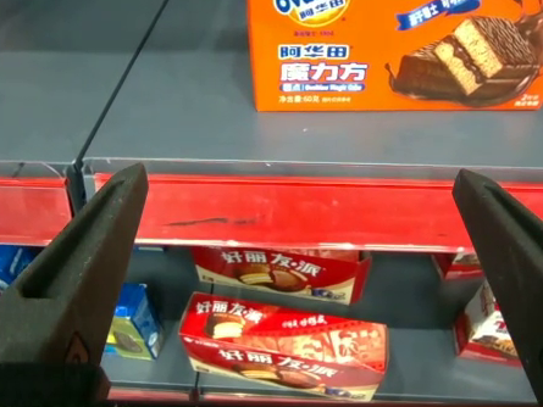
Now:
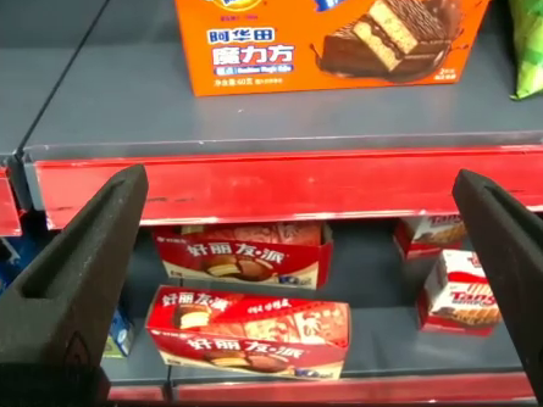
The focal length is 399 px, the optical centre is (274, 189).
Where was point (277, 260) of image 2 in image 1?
[312, 272]
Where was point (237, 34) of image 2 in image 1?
[309, 50]
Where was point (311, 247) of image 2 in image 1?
[349, 263]
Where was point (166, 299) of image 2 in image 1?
[200, 306]
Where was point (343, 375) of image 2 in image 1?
[375, 397]
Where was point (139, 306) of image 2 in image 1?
[170, 310]
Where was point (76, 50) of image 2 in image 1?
[134, 55]
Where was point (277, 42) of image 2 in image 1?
[351, 60]
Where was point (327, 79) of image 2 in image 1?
[399, 100]
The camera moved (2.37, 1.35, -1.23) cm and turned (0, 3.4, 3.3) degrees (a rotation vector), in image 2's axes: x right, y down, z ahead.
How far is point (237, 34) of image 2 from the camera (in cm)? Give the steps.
In image 1: (309, 50)
Lens distortion: small
Without the rotation = (309, 50) rotated by (0, -3.4, -3.3) degrees = (277, 49)
Shift in x = 277 − 237 = 40 px
Pixels from centre = 277 − 274 = 3 px
Depth = (focal length × move right − pixels from centre × move ahead) / shift = (399 × 2.37 − 3 × (-1.23)) / 40 = (945.63 − (-3.69)) / 40 = 949.32 / 40 = 23.7 cm
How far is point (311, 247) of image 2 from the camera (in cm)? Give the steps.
In image 1: (349, 263)
Lens distortion: small
Without the rotation = (349, 263) rotated by (0, -3.4, -3.3) degrees = (329, 259)
Shift in x = 329 − 311 = 18 px
Pixels from centre = 329 − 274 = 55 px
Depth = (focal length × move right − pixels from centre × move ahead) / shift = (399 × 2.37 − 55 × (-1.23)) / 18 = (945.63 − (-67.65)) / 18 = 1013.28 / 18 = 56.3 cm
